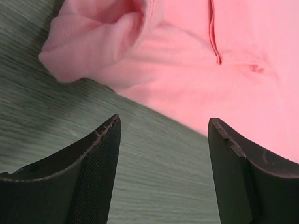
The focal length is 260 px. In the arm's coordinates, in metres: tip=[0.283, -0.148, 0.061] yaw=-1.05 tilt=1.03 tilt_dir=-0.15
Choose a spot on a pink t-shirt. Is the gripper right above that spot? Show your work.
Pink t-shirt: pixel (224, 20)
Where the gripper would land: (117, 112)
Error right in the image ~ 0.118 m
Error up in the image ~ 0.074 m
Image right, in the arm's axes = (cos(yaw), sin(yaw)) = (cos(-1.05), sin(-1.05)) = (0.498, -0.867)
Image up, in the arm's axes = (-sin(yaw), cos(yaw)) = (0.867, 0.498)
Move = error right * image right + error up * image up = 0.118 * (0.498, -0.867) + 0.074 * (0.867, 0.498) = (0.123, -0.065) m
New position = tip + move = (0.283, -0.148) + (0.123, -0.065) = (0.406, -0.213) m
Length of the move = sqrt(0.123**2 + (-0.065)**2) = 0.139 m
Lined up (within 0.02 m)? 0.139 >= 0.02, so no
